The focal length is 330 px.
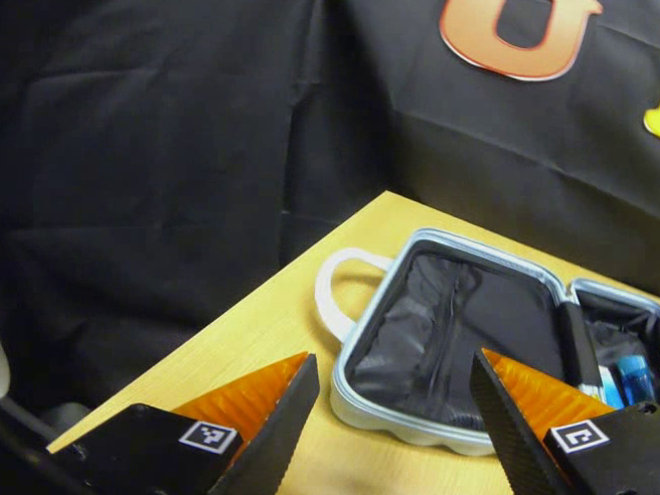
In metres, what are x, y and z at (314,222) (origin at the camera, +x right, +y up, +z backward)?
(-0.037, 0.064, -0.748)

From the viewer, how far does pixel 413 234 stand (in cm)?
37.5

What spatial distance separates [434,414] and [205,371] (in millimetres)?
180

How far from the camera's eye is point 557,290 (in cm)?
32.0

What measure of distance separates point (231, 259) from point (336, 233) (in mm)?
383

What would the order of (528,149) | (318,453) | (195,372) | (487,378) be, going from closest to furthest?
(487,378)
(318,453)
(195,372)
(528,149)

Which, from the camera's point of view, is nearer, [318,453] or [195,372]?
[318,453]

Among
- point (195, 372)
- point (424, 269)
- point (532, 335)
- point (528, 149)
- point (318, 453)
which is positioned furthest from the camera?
point (528, 149)

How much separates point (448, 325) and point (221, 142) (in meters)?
0.556

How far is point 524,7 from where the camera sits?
353 millimetres

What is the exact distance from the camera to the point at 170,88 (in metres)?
0.490

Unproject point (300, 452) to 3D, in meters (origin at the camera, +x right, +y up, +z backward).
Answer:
(-0.031, -0.165, -0.187)

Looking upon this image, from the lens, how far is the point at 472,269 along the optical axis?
1.213 feet

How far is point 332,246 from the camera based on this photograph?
428mm

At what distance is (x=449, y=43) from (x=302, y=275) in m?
0.531

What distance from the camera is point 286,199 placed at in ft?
2.398

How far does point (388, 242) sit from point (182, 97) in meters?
0.494

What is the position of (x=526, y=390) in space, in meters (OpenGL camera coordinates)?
(0.067, -0.062, -0.090)

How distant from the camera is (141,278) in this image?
0.684 metres

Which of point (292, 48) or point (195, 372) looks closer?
point (195, 372)

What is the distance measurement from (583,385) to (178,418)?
0.954ft

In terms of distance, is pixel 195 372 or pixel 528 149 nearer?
pixel 195 372

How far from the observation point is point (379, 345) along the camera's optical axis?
0.256 metres
